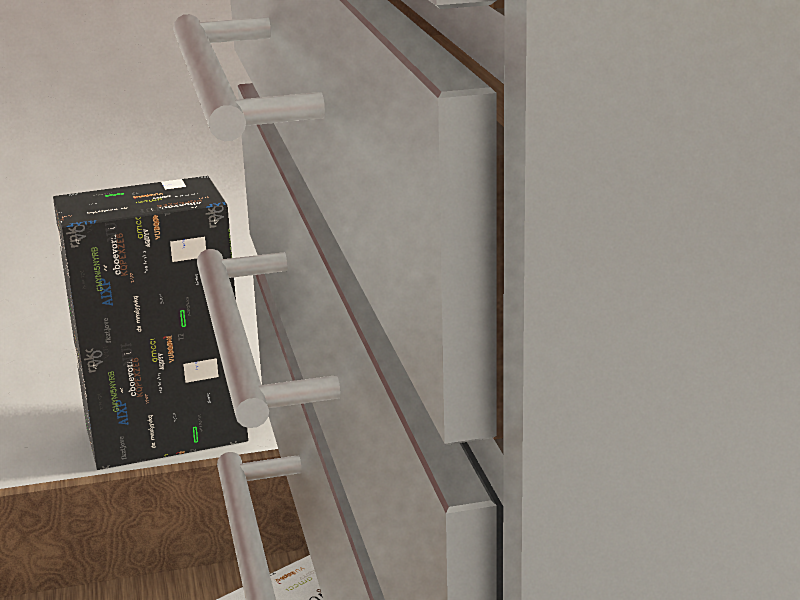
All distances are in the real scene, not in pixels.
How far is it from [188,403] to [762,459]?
62.7 centimetres

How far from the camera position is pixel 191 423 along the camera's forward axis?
0.880 m

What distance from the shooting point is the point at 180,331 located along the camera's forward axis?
2.796 feet

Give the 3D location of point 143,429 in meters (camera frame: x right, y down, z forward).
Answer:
(-0.170, 0.086, 0.871)

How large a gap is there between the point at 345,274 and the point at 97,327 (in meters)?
0.444

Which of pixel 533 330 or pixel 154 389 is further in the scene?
pixel 154 389

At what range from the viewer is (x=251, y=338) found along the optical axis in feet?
3.444

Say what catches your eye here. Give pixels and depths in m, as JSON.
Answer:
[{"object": "box", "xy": [146, 318], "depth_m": 0.841}]

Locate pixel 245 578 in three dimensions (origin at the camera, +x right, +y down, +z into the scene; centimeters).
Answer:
(-5.8, 10.5, 49.9)

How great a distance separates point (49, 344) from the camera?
1.051 meters

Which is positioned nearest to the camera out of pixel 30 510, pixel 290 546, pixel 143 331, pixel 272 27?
pixel 272 27

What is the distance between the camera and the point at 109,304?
83.0cm

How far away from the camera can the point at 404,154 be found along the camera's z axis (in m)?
0.295

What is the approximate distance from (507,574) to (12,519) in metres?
0.471

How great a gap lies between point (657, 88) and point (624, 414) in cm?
6.9

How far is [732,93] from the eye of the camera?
9.89 inches

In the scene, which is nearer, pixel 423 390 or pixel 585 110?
pixel 585 110

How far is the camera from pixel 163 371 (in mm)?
859
